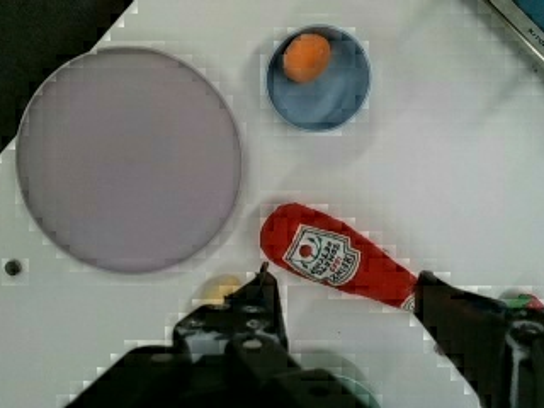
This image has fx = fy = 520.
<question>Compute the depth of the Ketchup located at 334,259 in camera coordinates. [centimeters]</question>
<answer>54.7 centimeters</answer>
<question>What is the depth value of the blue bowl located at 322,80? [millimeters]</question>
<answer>572 millimeters</answer>
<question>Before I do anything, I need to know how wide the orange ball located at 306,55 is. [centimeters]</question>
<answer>5.0 centimeters</answer>
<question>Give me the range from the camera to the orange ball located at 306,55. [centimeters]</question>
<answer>56.1 centimeters</answer>
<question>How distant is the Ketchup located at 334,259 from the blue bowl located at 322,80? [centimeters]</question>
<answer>19.4 centimeters</answer>
